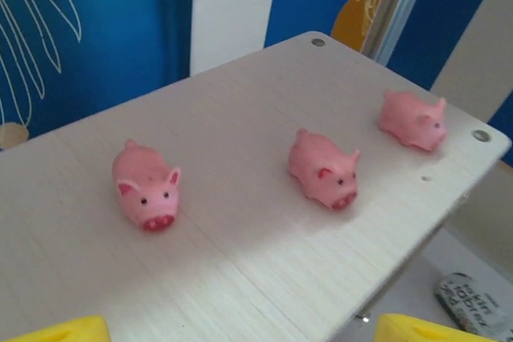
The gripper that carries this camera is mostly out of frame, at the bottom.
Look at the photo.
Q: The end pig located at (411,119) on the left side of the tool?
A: no
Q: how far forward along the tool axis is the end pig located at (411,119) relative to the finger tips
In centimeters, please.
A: I'd say 17.8 cm.
